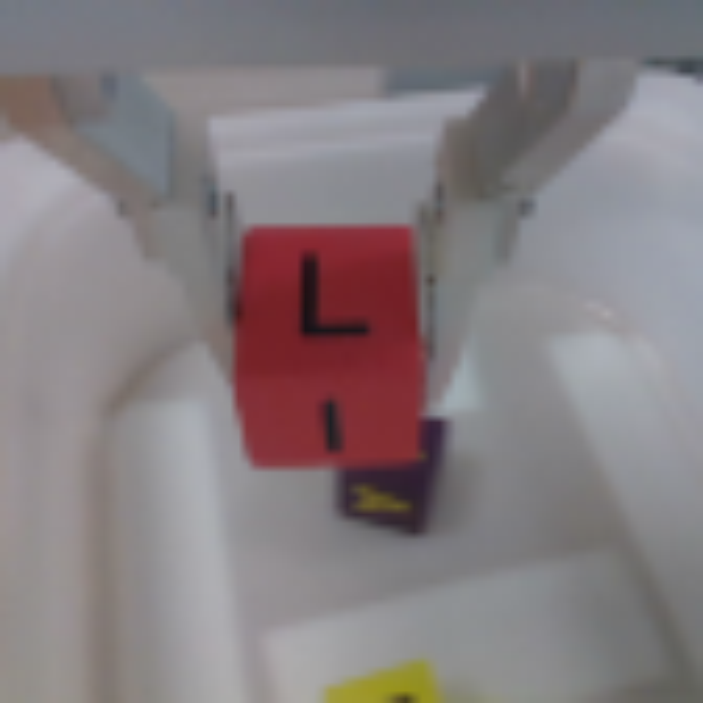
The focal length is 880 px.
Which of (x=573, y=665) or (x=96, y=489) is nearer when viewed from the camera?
(x=573, y=665)

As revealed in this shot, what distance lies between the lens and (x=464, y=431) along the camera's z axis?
371mm

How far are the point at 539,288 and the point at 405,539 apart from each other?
0.492 feet

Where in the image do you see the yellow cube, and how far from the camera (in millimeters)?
(389, 682), 274 millimeters

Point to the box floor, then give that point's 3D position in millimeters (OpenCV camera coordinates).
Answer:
(564, 590), at (76, 89, 330)

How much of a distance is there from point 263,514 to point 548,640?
115 mm

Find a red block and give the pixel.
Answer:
(330,347)

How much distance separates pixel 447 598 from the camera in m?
0.326

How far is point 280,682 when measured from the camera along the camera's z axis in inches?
11.98

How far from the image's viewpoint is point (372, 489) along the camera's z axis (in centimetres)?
32.2

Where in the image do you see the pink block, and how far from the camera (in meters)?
(389, 489), 0.319 meters

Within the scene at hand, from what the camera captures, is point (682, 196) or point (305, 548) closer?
point (305, 548)

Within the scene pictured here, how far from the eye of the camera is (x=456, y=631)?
1.042 feet

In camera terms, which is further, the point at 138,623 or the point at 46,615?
the point at 138,623

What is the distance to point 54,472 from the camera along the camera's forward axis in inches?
12.70

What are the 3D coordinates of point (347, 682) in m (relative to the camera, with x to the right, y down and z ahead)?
(-0.004, 0.102, 0.273)

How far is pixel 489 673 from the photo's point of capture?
12.16 inches

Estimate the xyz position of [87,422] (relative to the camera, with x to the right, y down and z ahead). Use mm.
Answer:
(-111, 29, 359)

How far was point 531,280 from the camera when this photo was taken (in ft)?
1.387

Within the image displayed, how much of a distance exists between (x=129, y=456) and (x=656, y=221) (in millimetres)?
241

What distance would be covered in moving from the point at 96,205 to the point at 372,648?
193 mm
